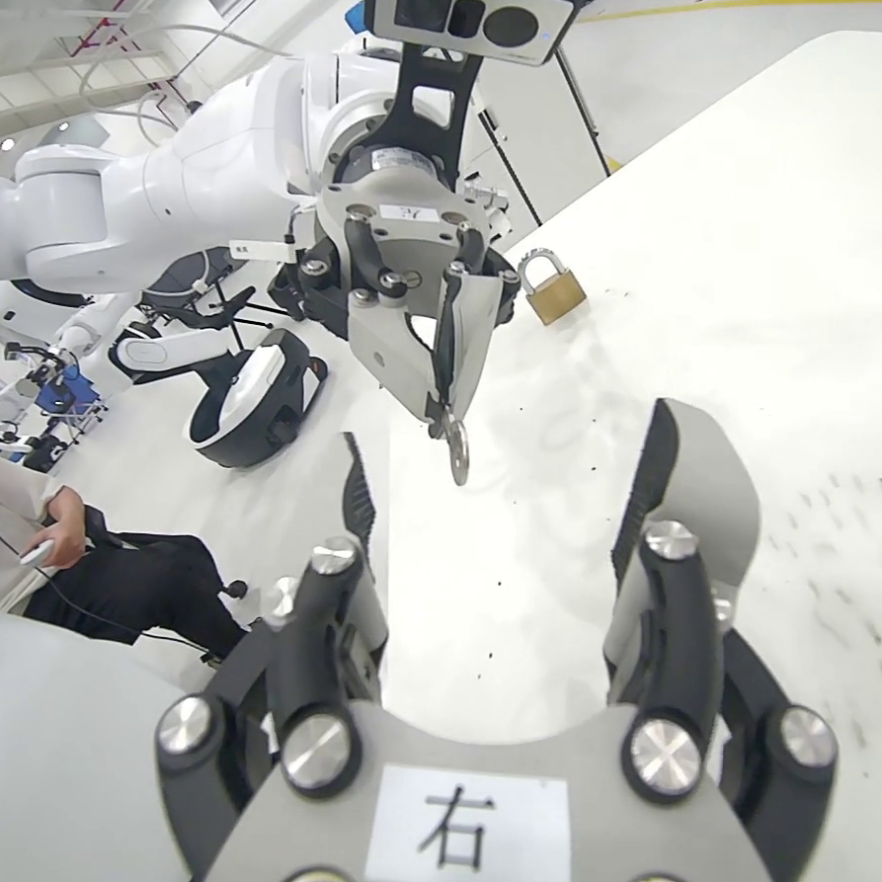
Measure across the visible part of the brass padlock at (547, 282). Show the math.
Actual span ~ 4.1 cm
Edges: (526, 297), (567, 269)
Apparent span = sqrt((567 - 526)**2 + (297 - 269)**2) = 50 px
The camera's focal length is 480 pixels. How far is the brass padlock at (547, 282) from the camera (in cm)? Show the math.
Depth = focal length * actual span / apparent span = 480 * 4.1 / 50 = 39.4 cm
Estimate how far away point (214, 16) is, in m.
4.86
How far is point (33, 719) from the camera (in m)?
0.27
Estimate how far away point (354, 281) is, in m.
0.18
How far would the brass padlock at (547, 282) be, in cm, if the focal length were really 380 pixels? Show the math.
Depth = focal length * actual span / apparent span = 380 * 4.1 / 50 = 31.2 cm
